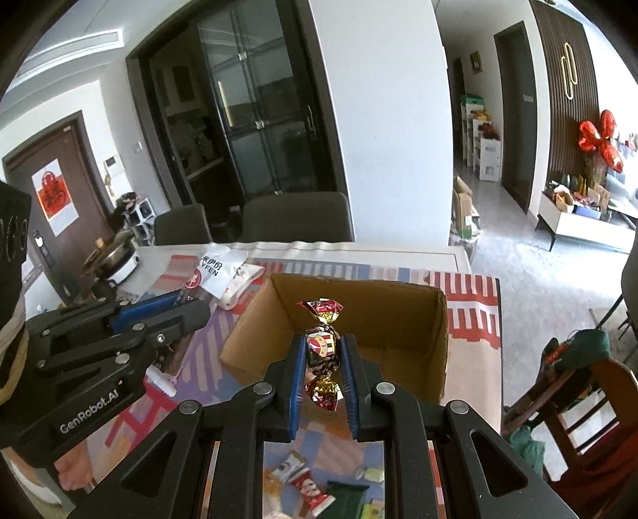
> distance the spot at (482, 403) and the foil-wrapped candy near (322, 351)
around 31.3 cm
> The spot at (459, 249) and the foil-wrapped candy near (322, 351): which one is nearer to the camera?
the foil-wrapped candy near (322, 351)
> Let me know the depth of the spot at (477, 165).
around 272.2 cm
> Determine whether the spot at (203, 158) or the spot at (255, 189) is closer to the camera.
the spot at (255, 189)
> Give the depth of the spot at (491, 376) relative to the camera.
around 29.4 cm
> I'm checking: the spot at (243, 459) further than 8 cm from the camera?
no
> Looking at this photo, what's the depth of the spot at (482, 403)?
around 26.4 cm
